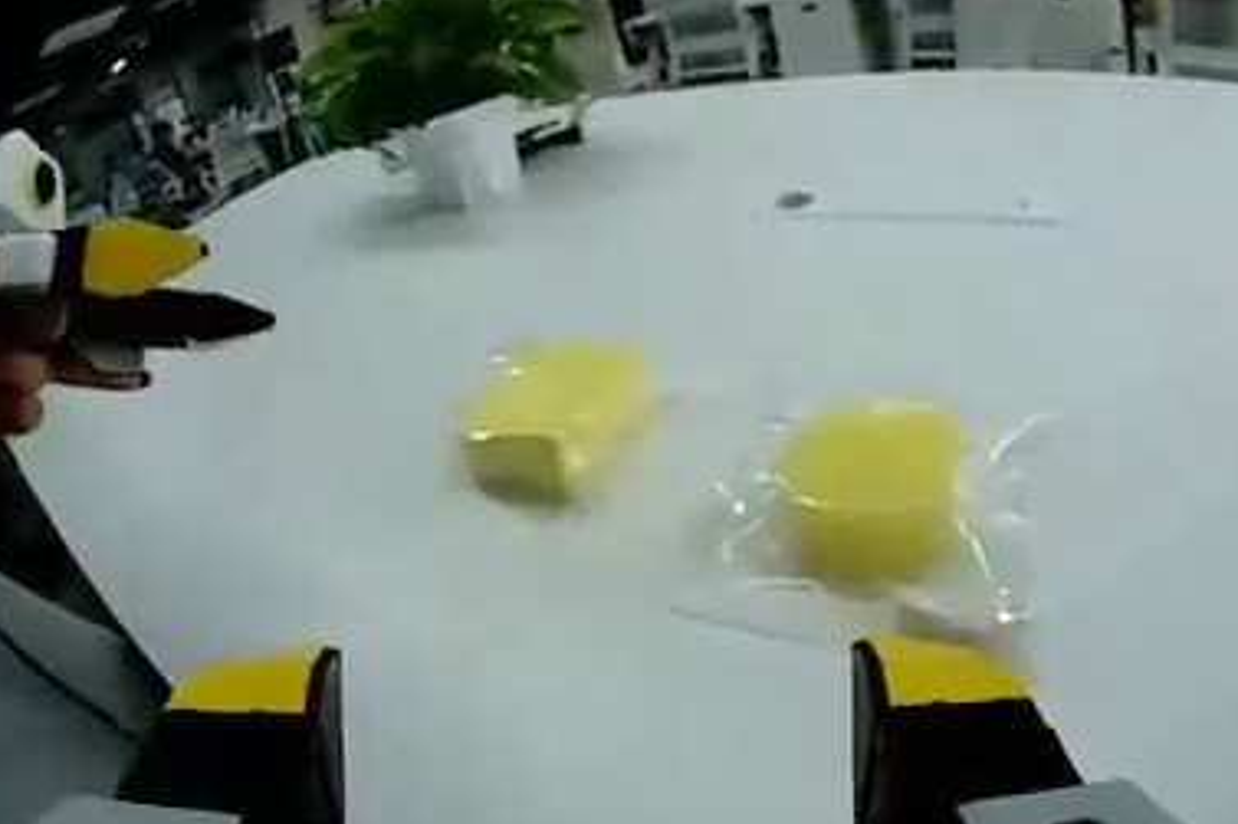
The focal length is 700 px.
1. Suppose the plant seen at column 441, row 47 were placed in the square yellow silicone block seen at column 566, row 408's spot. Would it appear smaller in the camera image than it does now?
No
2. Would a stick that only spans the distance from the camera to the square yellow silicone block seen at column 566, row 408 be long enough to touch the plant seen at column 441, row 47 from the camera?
No
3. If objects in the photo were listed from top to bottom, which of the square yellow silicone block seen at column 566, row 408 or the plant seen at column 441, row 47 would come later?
The square yellow silicone block
